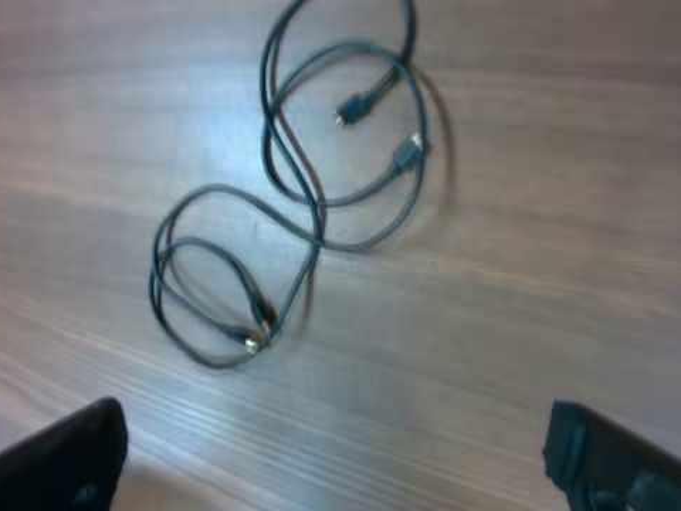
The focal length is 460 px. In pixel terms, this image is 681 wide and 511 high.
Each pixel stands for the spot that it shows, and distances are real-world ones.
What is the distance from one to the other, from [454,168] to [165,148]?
27.8 centimetres

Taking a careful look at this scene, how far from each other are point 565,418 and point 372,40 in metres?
0.34

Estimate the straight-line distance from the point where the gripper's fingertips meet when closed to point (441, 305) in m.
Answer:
0.27

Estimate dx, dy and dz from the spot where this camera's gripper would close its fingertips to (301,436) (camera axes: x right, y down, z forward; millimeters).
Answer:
(-34, 121, 301)

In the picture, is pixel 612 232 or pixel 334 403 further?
pixel 334 403

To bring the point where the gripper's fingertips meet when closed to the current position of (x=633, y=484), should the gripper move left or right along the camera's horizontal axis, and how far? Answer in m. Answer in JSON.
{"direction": "right", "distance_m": 0.045}

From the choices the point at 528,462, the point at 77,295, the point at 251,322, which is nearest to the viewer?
the point at 528,462

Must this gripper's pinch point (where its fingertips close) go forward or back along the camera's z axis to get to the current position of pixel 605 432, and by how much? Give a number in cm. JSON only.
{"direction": "back", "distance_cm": 1.7}

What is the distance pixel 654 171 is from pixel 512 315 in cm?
13.2

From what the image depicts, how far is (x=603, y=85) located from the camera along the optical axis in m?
0.30

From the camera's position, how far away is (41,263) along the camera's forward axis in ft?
1.69

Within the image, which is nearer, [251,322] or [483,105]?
[483,105]

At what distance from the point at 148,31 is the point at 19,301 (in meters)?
0.34

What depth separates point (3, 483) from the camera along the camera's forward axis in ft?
0.20

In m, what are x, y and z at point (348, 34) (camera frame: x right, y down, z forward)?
(0.006, -0.180, 0.373)

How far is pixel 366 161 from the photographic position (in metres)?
0.37

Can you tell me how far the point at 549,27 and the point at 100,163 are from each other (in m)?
0.43

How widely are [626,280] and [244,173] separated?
310 millimetres

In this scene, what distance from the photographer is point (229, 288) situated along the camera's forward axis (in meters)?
0.42

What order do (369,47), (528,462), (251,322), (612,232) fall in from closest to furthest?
(612,232) → (528,462) → (369,47) → (251,322)

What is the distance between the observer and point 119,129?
46.7cm

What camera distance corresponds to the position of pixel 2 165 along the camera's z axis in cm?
53.7

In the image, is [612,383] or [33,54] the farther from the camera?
[33,54]

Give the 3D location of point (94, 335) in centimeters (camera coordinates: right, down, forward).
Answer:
(-26.0, 8.5, 48.5)

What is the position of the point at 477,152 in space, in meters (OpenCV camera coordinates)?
(0.101, -0.076, 0.337)

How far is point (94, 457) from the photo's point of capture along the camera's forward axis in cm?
8.2

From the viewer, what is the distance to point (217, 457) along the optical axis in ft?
1.41
